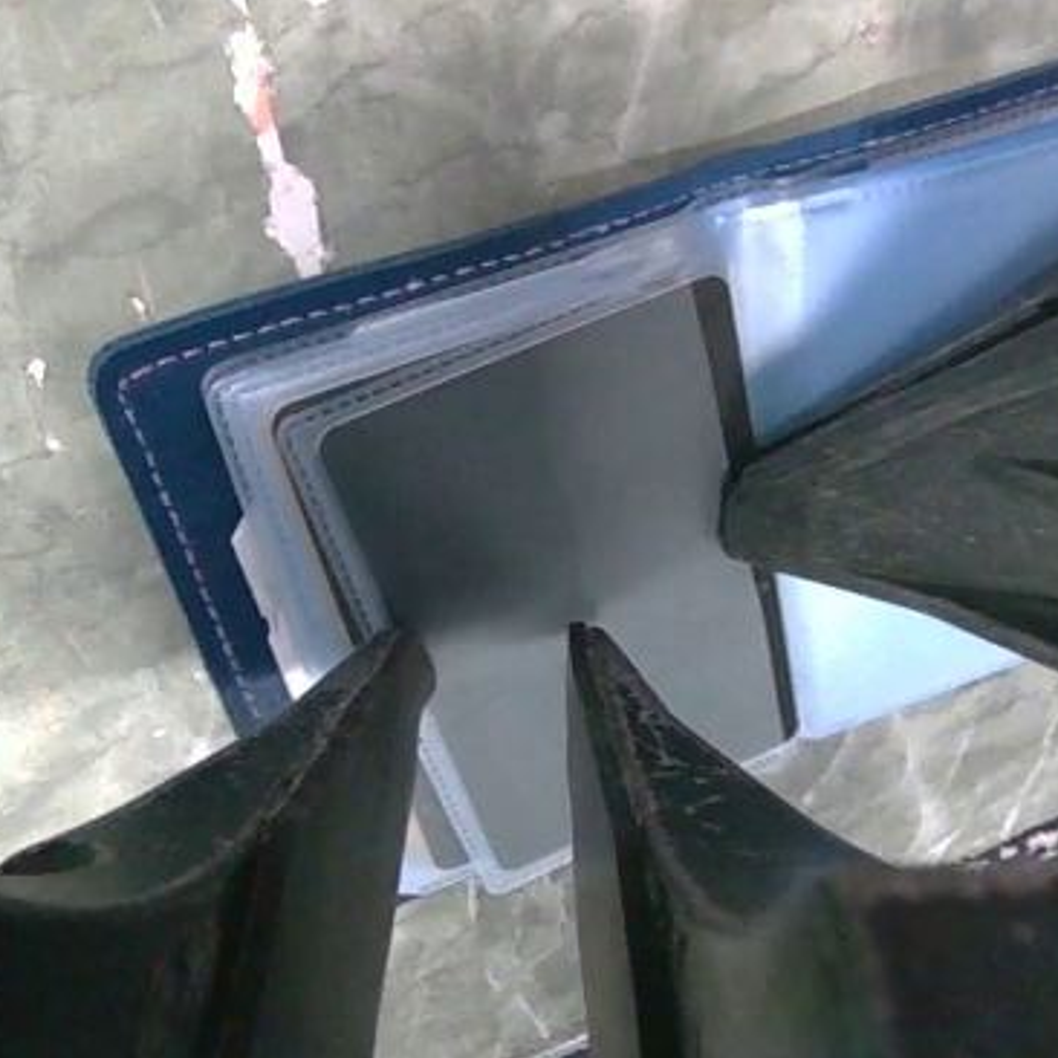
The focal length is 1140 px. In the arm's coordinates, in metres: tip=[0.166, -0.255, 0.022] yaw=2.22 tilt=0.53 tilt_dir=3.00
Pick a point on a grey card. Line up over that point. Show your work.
Grey card: at (524, 498)
Going straight down, the gripper lands at: (522, 628)
Offset right in the image ≈ 0.000 m
Offset up in the image ≈ 0.020 m
Image right, in the arm's axes = (cos(yaw), sin(yaw)) = (cos(2.22), sin(2.22)) = (-0.605, 0.797)
Image up, in the arm's axes = (-sin(yaw), cos(yaw)) = (-0.797, -0.605)
Move = offset right × image right + offset up × image up = 0.000 × (-0.605, 0.797) + 0.020 × (-0.797, -0.605) = (-0.016, -0.012) m
New position = tip + move = (0.166, -0.255) + (-0.016, -0.012) = (0.150, -0.267) m
Distance to move = √((-0.016)² + (-0.012)²) = 0.02000 m
Lined up to begin with (within 0.02 m)? 0.02000 ≥ 0.02, so no
